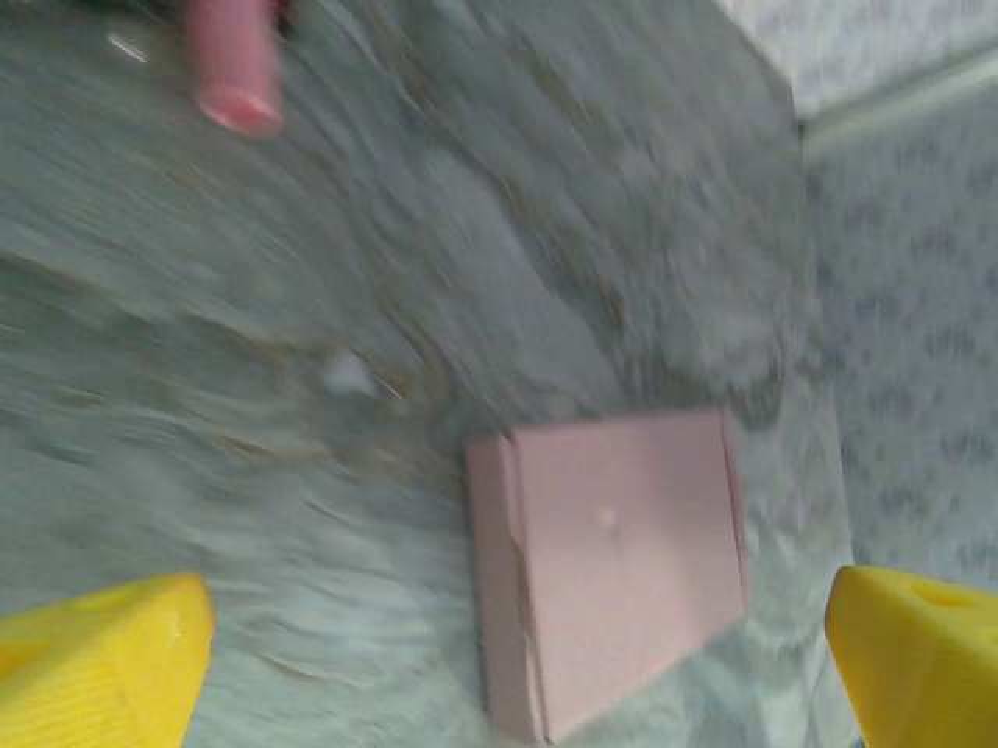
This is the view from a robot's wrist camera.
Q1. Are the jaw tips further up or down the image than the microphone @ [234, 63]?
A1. Down.

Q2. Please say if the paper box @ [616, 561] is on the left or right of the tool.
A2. Right.

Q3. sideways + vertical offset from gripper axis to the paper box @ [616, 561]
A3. Right by 5.1 cm; down by 14.3 cm.

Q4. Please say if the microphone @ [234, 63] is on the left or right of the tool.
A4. Left.

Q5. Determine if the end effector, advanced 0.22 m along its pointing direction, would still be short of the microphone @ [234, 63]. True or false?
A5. False.

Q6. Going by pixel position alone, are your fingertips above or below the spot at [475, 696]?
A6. Above.

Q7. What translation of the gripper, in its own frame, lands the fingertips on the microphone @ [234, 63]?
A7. Left by 9.4 cm; up by 7.9 cm; forward by 15.9 cm.

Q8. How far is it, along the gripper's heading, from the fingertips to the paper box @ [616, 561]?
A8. 16.6 cm.

